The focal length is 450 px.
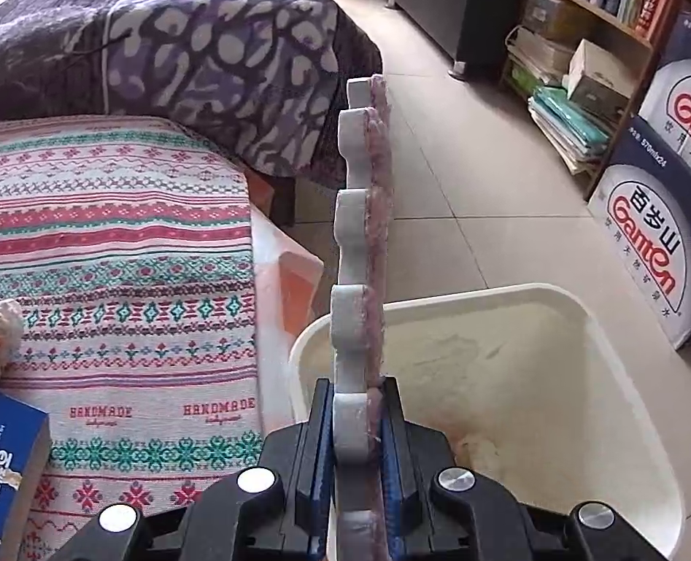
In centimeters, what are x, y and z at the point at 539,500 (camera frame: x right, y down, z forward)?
(18.3, 20.8, 36.2)

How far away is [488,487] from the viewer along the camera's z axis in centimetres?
7.2

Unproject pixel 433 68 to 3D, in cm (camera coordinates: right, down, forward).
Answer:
(25.4, -62.2, 120.2)

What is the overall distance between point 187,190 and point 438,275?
42.3 centimetres

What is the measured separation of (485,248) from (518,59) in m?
0.63

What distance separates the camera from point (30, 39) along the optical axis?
0.39m

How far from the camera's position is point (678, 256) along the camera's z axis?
0.60 meters

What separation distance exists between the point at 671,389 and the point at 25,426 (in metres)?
0.80

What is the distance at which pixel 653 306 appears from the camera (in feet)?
2.18

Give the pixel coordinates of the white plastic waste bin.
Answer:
(635,407)

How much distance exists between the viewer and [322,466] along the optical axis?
0.274ft

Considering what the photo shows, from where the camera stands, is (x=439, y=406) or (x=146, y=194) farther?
(x=439, y=406)

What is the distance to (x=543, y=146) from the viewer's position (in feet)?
3.20

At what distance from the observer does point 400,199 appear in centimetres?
78.0

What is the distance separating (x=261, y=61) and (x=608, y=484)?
1.718 feet

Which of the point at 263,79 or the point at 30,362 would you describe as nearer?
the point at 30,362

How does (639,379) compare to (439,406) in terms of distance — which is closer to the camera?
(439,406)

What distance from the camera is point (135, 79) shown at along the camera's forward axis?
0.44 metres

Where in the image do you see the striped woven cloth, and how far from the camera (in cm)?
[74, 268], 27.8 cm
